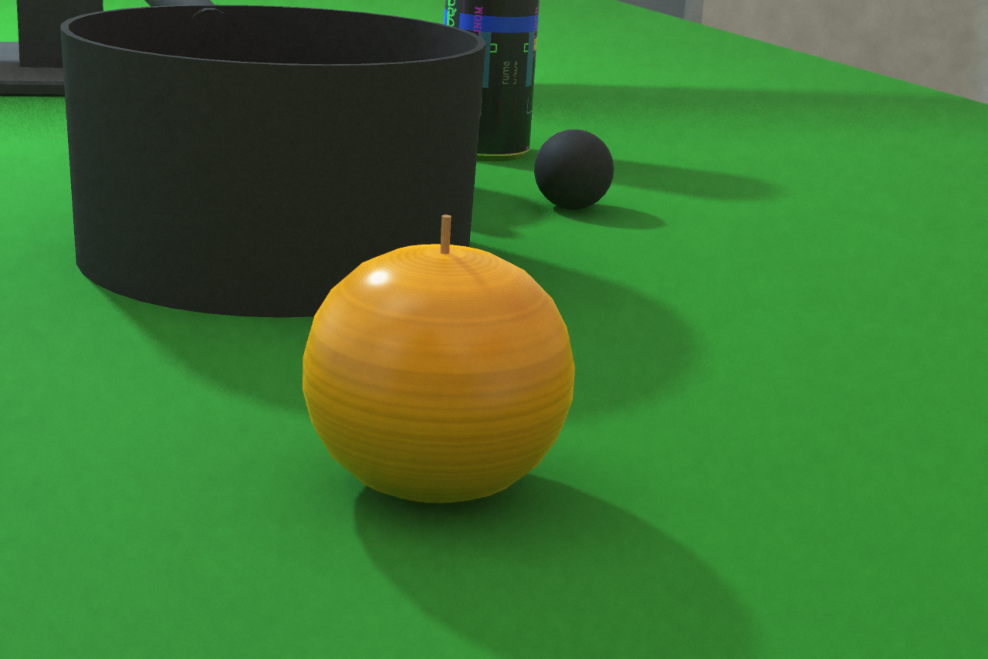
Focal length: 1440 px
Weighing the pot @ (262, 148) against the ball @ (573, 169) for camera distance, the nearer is the pot.
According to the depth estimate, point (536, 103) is 100.7cm from the camera.
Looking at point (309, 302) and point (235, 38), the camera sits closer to point (309, 302).
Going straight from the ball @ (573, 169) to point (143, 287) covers 23.8cm.
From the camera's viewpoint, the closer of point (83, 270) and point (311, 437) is point (311, 437).
